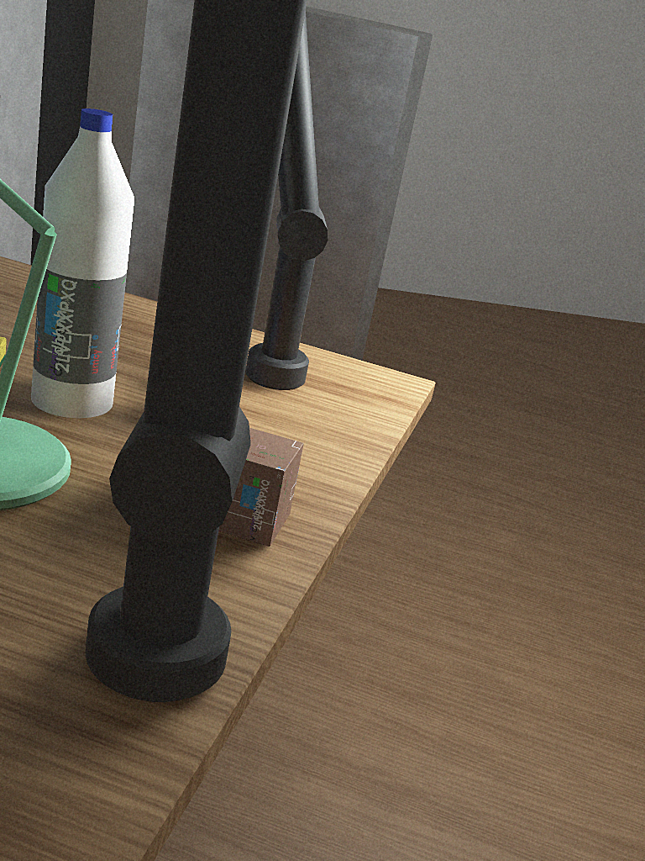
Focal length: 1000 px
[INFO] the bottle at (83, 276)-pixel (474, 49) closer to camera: The bottle at (83, 276)
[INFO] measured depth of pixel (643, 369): 3529 mm
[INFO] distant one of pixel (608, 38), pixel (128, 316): Pixel (608, 38)
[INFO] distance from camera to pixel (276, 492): 890 mm
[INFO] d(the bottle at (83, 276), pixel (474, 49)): 2844 mm
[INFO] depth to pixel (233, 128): 556 mm
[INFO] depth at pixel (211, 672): 716 mm
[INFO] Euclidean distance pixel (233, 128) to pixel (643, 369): 3199 mm
